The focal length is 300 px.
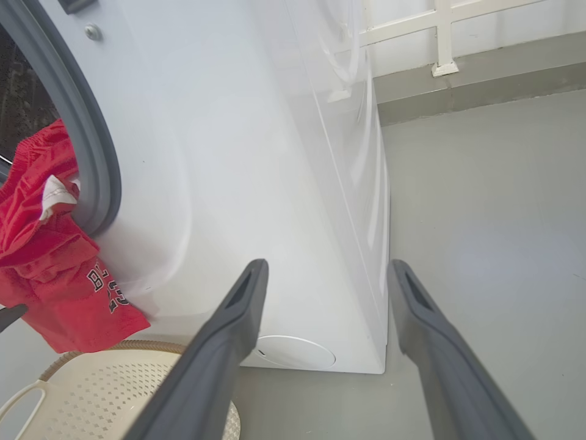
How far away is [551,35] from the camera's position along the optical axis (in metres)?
0.71

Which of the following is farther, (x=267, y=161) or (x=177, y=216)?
(x=177, y=216)

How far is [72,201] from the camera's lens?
25.7 cm

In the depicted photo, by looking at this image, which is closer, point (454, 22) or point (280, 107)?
point (280, 107)

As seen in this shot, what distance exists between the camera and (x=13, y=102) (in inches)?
16.90

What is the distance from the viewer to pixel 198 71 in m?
0.14

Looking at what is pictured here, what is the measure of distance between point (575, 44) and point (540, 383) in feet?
2.70

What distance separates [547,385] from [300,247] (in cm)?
33.9

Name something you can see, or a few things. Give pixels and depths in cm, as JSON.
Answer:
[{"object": "grey rubber door seal", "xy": [90, 140], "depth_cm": 21.0}]

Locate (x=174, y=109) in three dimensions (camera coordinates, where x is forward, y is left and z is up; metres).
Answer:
(0.160, 0.062, 0.058)

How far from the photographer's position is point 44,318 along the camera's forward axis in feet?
0.98

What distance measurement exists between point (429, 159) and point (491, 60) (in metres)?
0.37

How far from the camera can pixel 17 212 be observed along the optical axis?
256 millimetres

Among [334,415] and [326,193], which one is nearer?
[326,193]

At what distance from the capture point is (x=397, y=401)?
0.34 m

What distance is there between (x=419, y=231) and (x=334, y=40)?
0.38 metres

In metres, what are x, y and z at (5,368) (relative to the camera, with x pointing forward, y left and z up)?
(0.643, 0.606, -0.313)

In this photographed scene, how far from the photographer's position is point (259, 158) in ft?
0.54
